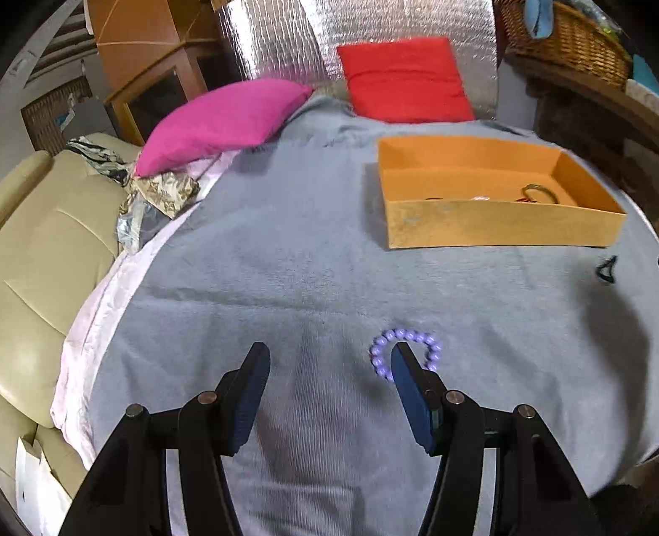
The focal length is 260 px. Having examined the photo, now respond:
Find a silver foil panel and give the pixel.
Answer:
[287,38]

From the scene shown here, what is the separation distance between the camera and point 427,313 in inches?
8.76

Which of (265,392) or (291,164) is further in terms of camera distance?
(291,164)

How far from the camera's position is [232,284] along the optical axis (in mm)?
296

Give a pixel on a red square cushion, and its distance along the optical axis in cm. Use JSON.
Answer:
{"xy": [407, 87], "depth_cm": 64.2}

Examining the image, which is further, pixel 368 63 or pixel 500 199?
pixel 368 63

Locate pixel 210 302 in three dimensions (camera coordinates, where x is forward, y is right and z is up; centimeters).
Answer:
(28.4, -14.2, -4.0)

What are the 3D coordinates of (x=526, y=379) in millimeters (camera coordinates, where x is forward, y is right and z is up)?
(153, 164, -90)

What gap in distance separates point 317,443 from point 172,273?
0.32 m

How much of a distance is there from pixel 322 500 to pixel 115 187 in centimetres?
84.9

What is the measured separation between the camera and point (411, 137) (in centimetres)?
35.9

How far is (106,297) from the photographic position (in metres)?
0.37

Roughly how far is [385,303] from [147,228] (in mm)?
549

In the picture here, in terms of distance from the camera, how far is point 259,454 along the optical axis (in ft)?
0.54

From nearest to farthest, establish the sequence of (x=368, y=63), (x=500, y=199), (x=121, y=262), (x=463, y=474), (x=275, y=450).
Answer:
(x=463, y=474) < (x=275, y=450) < (x=500, y=199) < (x=121, y=262) < (x=368, y=63)

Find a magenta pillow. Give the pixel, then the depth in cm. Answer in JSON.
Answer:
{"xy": [221, 119], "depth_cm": 40.3}

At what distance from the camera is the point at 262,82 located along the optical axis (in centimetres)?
52.0

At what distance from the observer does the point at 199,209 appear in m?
0.46

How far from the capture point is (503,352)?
0.18 meters

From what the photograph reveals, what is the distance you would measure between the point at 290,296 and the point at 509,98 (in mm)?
1168
